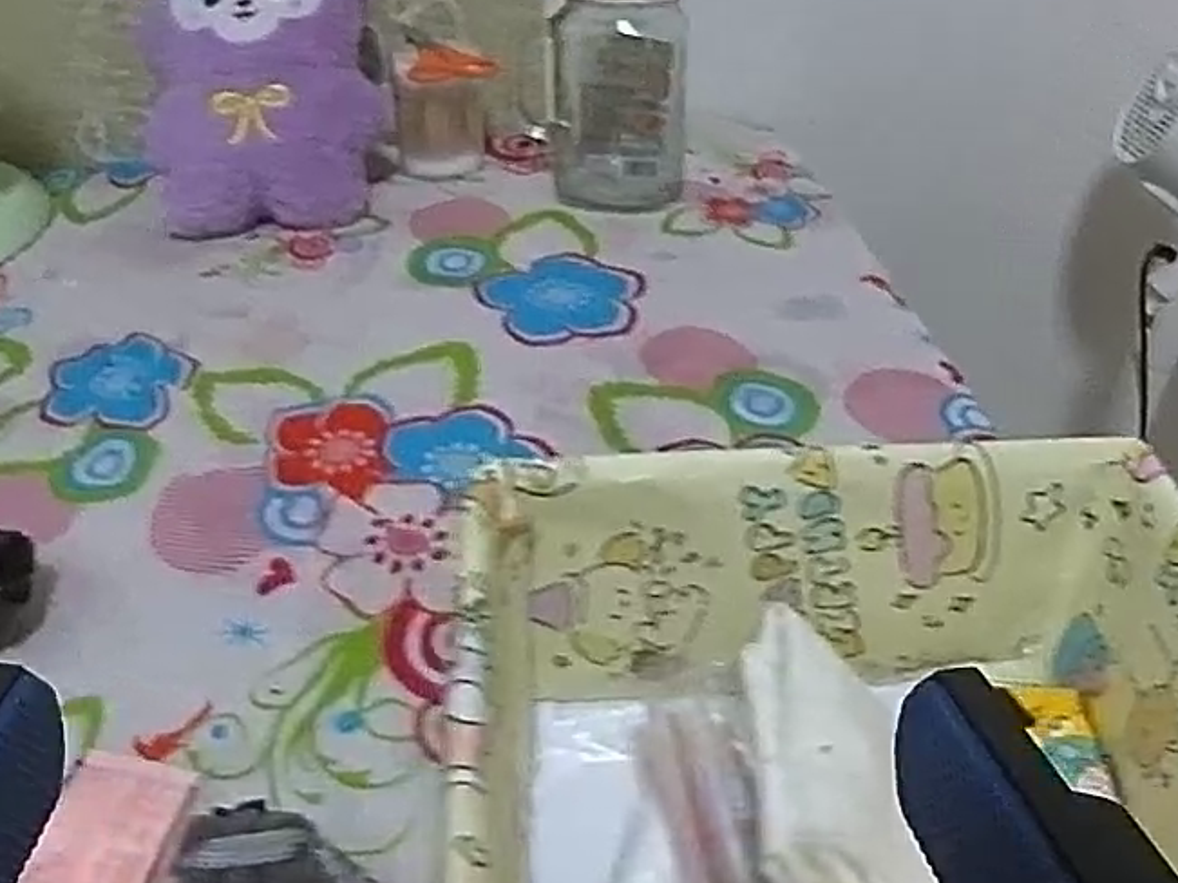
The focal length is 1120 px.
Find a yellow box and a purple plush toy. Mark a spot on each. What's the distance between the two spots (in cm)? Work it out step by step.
Yellow box: pixel (1012, 558), depth ≈ 29.1 cm
Purple plush toy: pixel (268, 109), depth ≈ 60.2 cm
Gap across the image ≈ 33.5 cm
Depth gap = 60.2 - 29.1 = 31.1 cm
Distance = √(gap across the image² + depth gap²) = √(33.5² + 31.1²) = 45.7 cm
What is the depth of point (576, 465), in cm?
28.0
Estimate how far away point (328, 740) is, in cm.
33.0
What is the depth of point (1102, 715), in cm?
27.2
